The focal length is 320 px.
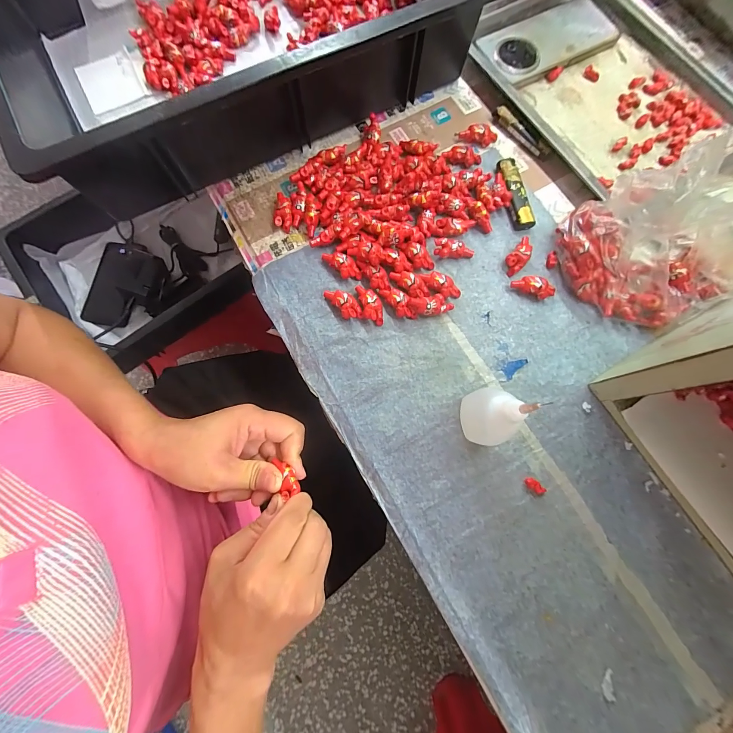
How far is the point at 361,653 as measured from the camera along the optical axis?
85.4cm

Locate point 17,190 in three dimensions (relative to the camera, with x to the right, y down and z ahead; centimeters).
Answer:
(-129.8, -65.3, 120.1)

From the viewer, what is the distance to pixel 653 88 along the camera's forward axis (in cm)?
36.7

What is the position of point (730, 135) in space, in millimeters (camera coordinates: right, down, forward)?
(389, -247, 345)

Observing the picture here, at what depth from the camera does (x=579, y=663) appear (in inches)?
9.86

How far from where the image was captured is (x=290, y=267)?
325 mm

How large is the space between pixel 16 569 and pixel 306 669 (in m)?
0.98

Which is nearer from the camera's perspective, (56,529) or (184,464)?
(56,529)

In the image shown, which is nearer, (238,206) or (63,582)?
(63,582)

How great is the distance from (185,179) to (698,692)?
607mm

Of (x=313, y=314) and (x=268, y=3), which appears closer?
(x=313, y=314)

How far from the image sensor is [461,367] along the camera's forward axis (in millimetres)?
303

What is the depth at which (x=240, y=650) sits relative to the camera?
20.9 cm

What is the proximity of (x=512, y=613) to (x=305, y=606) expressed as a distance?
0.17 m

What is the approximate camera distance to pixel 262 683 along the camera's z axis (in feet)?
0.73

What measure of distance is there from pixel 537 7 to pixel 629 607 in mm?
641

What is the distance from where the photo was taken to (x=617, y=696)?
245mm

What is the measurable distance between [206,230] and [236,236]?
0.37 m

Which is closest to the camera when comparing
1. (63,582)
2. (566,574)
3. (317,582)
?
(63,582)

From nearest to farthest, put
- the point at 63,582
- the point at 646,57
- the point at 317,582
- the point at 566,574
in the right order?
the point at 63,582 → the point at 317,582 → the point at 566,574 → the point at 646,57

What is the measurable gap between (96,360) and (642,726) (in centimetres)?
53.4

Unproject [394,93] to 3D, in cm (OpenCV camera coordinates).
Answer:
(3.3, -31.5, 37.3)

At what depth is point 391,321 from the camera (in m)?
0.31
